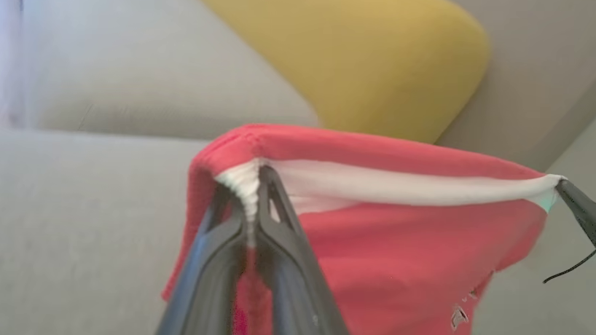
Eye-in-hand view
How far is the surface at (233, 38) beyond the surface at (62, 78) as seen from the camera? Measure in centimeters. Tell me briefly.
50.6 cm farther.
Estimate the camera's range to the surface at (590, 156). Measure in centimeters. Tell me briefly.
It's roughly 101.5 cm from the lens.
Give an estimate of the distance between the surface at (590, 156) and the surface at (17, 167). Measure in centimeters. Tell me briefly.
124.6 cm
